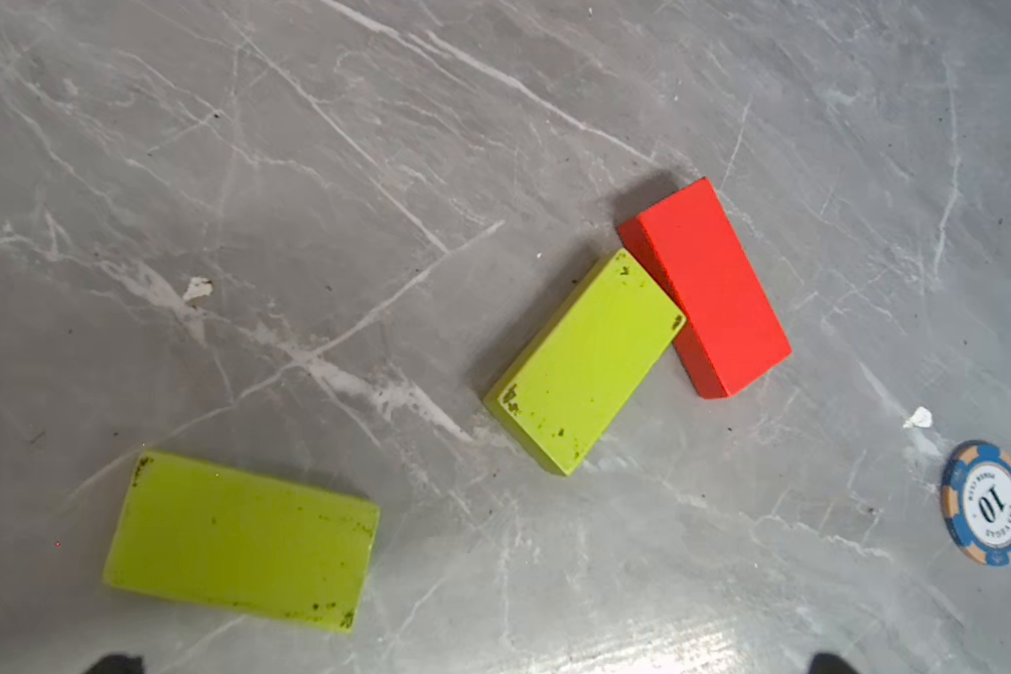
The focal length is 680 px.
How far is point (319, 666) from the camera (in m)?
0.180
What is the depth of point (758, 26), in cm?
25.3
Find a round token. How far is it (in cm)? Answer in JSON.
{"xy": [984, 481], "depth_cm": 24.6}
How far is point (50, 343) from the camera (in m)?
0.174
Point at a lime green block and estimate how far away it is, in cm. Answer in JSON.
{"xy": [232, 539], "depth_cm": 16.5}
